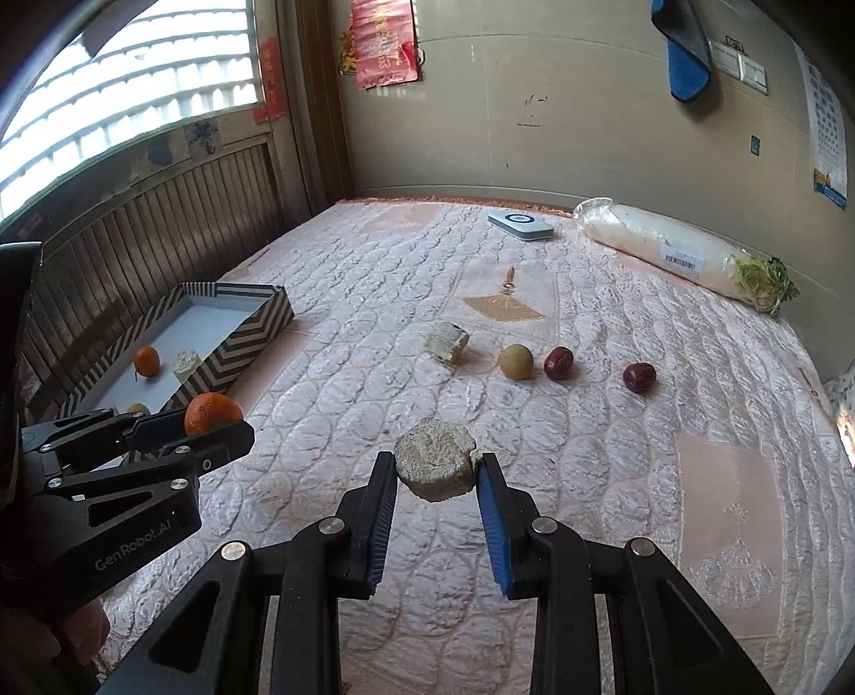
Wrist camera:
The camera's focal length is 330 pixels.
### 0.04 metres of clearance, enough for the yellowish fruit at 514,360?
Yep

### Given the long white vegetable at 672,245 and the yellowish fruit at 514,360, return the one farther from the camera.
The long white vegetable is further away.

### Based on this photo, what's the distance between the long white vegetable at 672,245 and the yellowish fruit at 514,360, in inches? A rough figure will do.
Looks like 12 inches.

